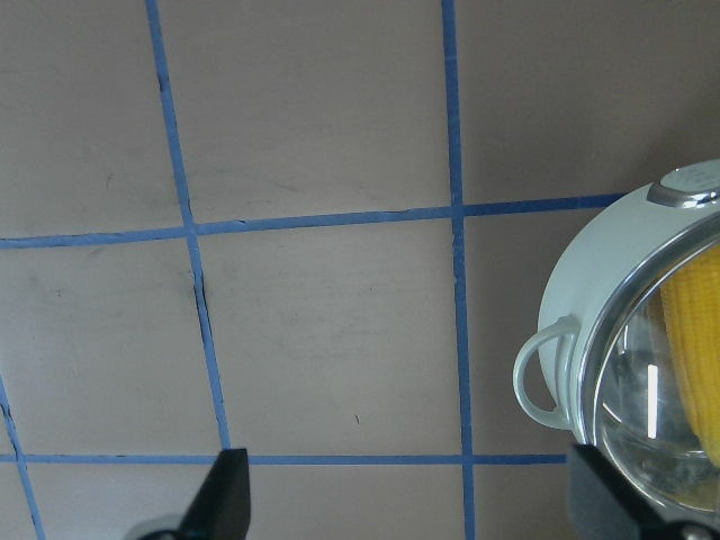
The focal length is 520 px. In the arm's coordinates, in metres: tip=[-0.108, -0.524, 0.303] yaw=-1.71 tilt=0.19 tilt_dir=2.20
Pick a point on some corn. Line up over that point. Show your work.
Corn: at (691, 291)
Spot straight below the gripper: (425, 255)
Error right in the image ≈ 0.176 m
Error up in the image ≈ -0.002 m
Image right, in the arm's axes = (cos(yaw), sin(yaw)) = (cos(-1.71), sin(-1.71)) = (-0.139, -0.990)
Image up, in the arm's axes = (-sin(yaw), cos(yaw)) = (0.990, -0.139)
Move = error right × image right + error up × image up = 0.176 × (-0.139, -0.990) + (-0.002) × (0.990, -0.139) = (-0.026, -0.174) m
Target = tip + move = (-0.108, -0.524) + (-0.026, -0.174) = (-0.134, -0.698) m
Distance to move = √((-0.026)² + (-0.174)²) = 0.176 m
Lined up before moving (within 0.02 m)? 0.176 ≥ 0.02, so no
